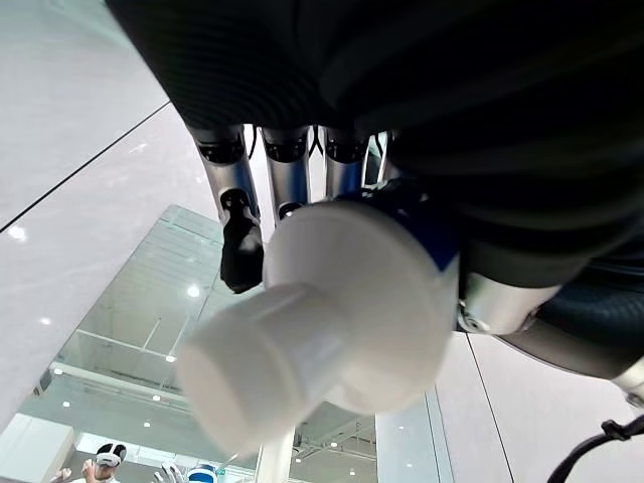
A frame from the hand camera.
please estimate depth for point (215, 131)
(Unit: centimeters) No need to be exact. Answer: 10 centimeters
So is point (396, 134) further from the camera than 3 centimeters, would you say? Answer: yes
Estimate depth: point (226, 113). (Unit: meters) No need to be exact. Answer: 0.07 meters
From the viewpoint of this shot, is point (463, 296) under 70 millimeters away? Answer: no
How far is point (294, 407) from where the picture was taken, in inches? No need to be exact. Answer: 2 inches
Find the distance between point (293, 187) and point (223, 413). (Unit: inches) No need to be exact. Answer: 4 inches
